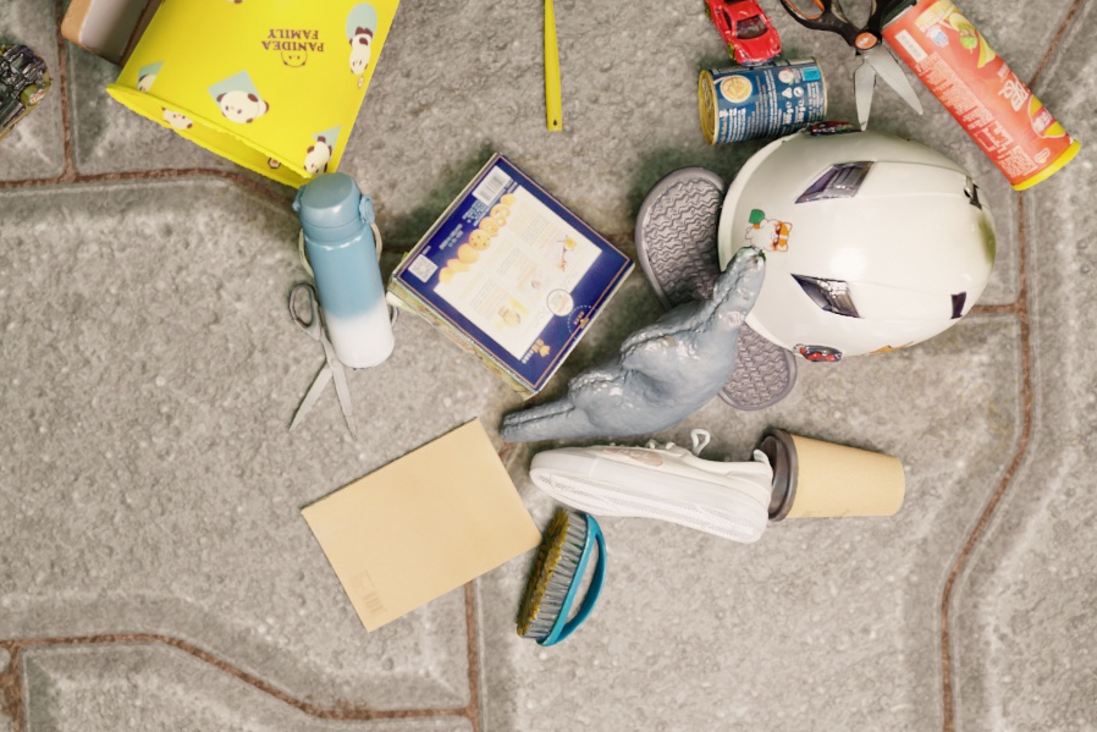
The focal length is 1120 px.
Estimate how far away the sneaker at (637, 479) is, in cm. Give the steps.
Opposite edges: (534, 455), (771, 499)
True size across the view ~ 23.9 cm
Apparent size = sqrt((771 - 534)**2 + (499 - 455)**2) = 241 px
Depth = focal length * true size / apparent size = 1120 * 23.9 / 241 = 111.1 cm
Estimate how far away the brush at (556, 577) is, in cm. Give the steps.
Opposite edges: (588, 513), (543, 646)
True size across the view ~ 14.3 cm
Apparent size = sqrt((588 - 543)**2 + (646 - 513)**2) = 140 px
Depth = focal length * true size / apparent size = 1120 * 14.3 / 140 = 114.4 cm
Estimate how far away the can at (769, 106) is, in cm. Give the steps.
Opposite edges: (698, 109), (826, 93)
True size across the view ~ 12.8 cm
Apparent size = sqrt((826 - 698)**2 + (109 - 93)**2) = 129 px
Depth = focal length * true size / apparent size = 1120 * 12.8 / 129 = 111.1 cm
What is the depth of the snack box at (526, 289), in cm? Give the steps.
Opposite edges: (433, 222), (582, 338)
True size across the view ~ 18.7 cm
Apparent size = sqrt((582 - 433)**2 + (338 - 222)**2) = 189 px
Depth = focal length * true size / apparent size = 1120 * 18.7 / 189 = 110.8 cm
